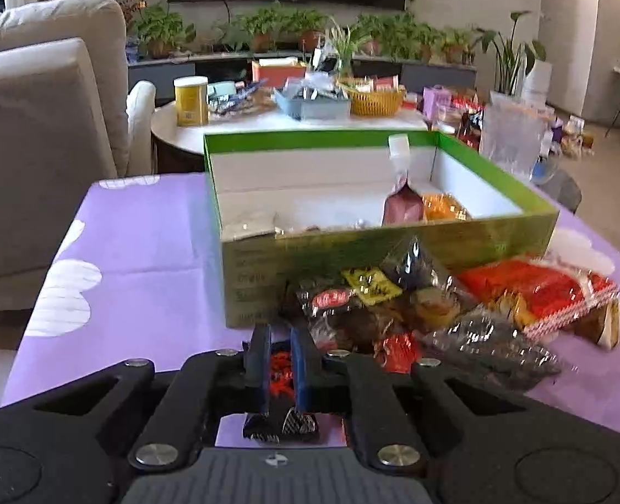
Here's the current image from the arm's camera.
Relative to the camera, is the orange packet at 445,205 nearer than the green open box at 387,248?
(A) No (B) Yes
(A) No

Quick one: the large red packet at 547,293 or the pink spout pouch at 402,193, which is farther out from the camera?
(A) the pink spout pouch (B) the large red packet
(A) the pink spout pouch

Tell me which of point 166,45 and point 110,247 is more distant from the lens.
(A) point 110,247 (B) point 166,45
(B) point 166,45

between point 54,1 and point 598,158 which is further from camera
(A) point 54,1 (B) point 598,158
(B) point 598,158

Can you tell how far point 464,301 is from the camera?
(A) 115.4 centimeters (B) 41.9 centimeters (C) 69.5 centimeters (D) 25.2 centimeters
(D) 25.2 centimeters

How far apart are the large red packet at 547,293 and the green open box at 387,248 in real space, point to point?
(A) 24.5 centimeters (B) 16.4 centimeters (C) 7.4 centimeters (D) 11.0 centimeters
(D) 11.0 centimeters

